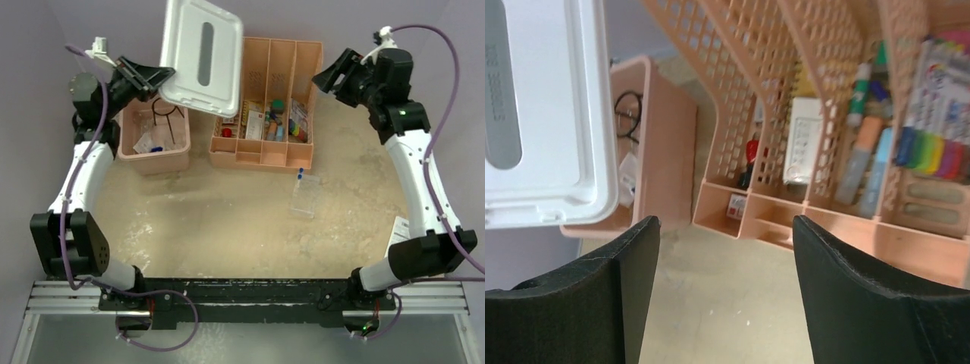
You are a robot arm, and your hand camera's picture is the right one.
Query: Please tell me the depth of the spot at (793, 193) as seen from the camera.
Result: The spot at (793, 193) sits about 0.486 m away.
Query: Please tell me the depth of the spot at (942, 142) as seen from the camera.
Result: The spot at (942, 142) sits about 0.345 m away.
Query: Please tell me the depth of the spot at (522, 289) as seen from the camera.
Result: The spot at (522, 289) sits about 0.069 m away.
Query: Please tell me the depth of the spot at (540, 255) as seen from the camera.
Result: The spot at (540, 255) sits about 0.773 m away.
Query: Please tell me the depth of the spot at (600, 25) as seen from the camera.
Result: The spot at (600, 25) sits about 0.317 m away.
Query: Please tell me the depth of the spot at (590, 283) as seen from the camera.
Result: The spot at (590, 283) sits about 0.075 m away.
